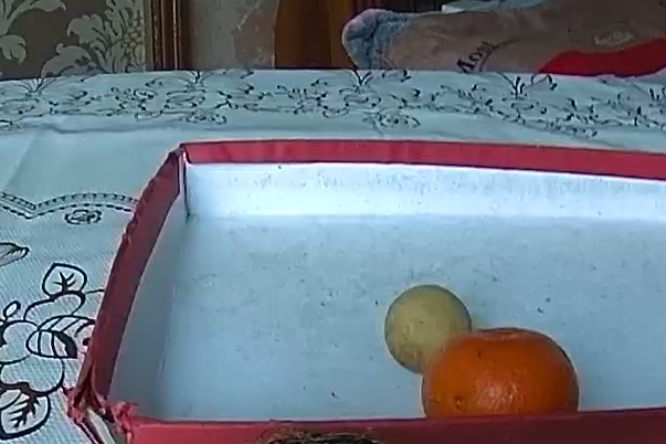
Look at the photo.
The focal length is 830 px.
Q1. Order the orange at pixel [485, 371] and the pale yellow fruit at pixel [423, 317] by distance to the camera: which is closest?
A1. The orange

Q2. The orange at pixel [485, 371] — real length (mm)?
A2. 41 mm

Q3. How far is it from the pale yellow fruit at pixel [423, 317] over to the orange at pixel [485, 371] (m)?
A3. 0.048 m

